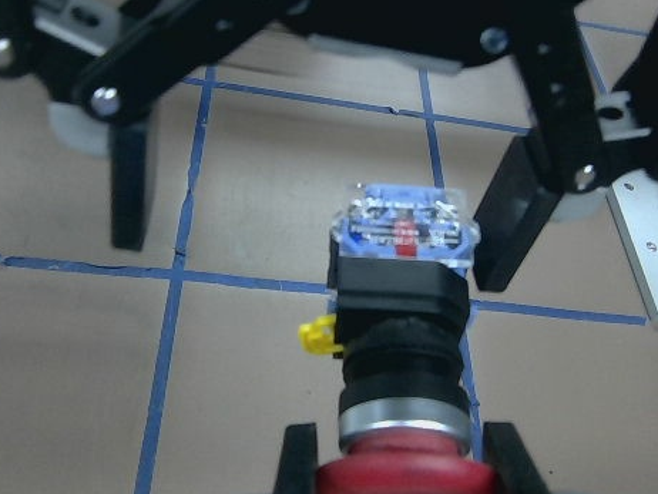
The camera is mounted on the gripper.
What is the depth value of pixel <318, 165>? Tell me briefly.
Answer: Maybe 639mm.
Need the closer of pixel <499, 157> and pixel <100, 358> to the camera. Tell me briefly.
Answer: Pixel <100, 358>, by the look of it.
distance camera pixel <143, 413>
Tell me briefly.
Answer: Looks like 467mm.
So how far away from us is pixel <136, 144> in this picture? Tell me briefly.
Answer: About 130mm from the camera.
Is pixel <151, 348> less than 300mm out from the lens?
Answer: nope
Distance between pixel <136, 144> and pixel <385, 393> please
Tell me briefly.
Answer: Roughly 72mm.
